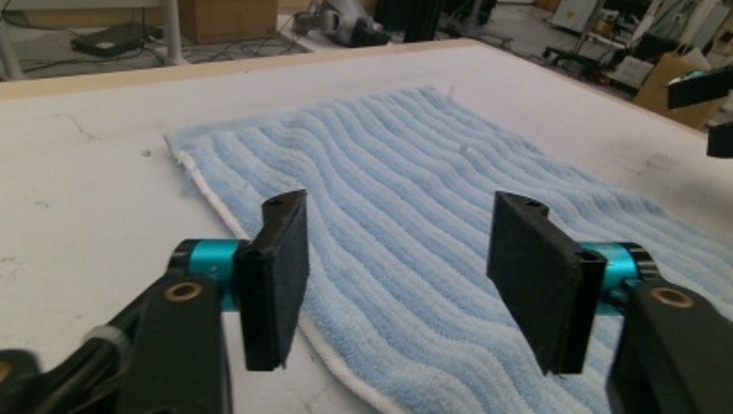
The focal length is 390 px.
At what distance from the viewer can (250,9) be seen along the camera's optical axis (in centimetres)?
223.7

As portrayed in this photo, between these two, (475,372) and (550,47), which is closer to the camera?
(475,372)

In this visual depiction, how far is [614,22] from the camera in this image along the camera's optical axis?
143.39 inches

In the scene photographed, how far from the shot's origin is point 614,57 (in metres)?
3.184

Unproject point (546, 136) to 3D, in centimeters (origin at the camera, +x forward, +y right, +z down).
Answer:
(36.0, 16.7, -6.6)

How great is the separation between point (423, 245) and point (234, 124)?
156mm

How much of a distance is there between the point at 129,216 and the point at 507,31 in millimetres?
4048

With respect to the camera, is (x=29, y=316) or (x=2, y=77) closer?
(x=29, y=316)

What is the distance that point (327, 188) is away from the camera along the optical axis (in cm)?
23.2

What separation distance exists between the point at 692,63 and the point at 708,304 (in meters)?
3.261

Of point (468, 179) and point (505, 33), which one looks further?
point (505, 33)

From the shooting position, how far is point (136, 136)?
0.235m

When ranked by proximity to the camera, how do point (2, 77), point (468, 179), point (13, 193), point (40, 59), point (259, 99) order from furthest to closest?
1. point (40, 59)
2. point (2, 77)
3. point (259, 99)
4. point (468, 179)
5. point (13, 193)

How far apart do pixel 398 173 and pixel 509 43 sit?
11.643 ft

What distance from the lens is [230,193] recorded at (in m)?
0.210

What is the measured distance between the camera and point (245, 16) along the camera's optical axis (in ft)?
7.337

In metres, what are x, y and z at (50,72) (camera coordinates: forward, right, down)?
(1.579, -1.314, -0.560)

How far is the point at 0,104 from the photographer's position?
0.769 feet

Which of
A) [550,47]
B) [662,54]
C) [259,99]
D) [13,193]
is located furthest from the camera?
[550,47]

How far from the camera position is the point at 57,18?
1.876 m

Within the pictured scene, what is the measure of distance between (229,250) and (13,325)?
114 millimetres

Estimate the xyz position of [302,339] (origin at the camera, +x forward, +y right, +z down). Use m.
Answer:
(0.152, -0.025, 0.052)

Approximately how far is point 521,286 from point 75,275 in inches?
6.51
